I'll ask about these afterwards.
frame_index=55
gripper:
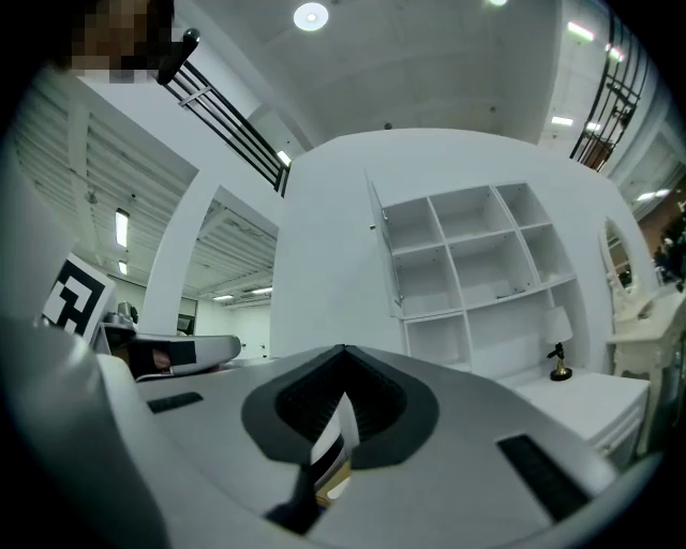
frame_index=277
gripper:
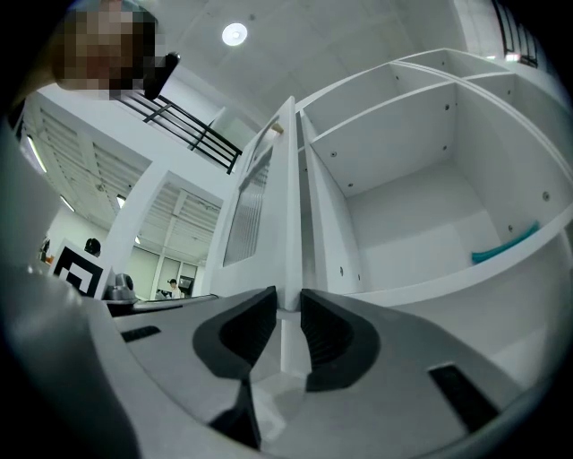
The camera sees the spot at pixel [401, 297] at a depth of 3.6 inches.
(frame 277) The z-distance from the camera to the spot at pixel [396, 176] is 13.1 inches.
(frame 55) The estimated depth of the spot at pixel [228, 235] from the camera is 85.4 inches.
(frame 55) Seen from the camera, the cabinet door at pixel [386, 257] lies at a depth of 22.2 inches.
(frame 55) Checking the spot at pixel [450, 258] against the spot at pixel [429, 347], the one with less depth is the spot at pixel [450, 258].
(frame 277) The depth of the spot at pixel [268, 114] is 142.5 inches.
